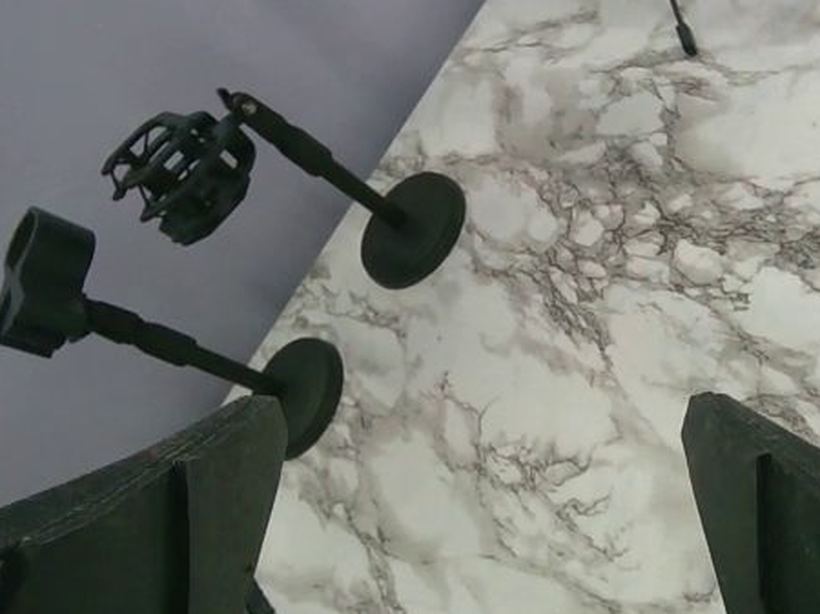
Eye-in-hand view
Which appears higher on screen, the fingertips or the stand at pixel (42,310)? the stand at pixel (42,310)
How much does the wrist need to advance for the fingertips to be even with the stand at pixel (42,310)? about 21.4 centimetres
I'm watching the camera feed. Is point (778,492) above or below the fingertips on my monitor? below
